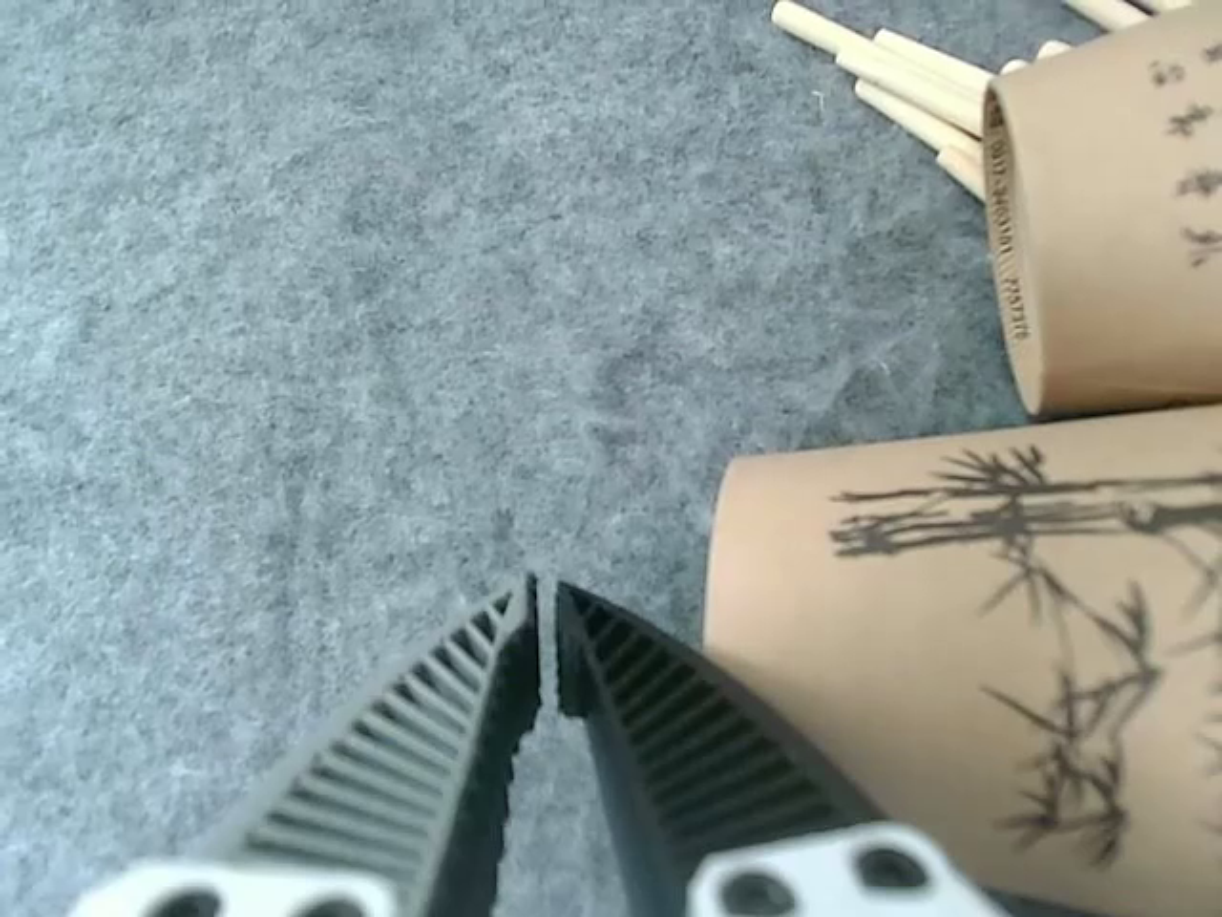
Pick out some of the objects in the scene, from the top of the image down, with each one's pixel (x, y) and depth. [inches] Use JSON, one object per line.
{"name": "wooden stick", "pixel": [875, 65], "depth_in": 7.3}
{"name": "wooden stick", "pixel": [972, 79], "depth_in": 7.1}
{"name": "wooden stick", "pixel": [938, 134], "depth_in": 7.0}
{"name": "brown cardboard tube", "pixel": [1104, 157], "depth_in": 4.4}
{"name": "wooden stick", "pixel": [967, 170], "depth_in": 6.8}
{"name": "brown cardboard tube", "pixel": [1011, 640], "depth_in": 3.9}

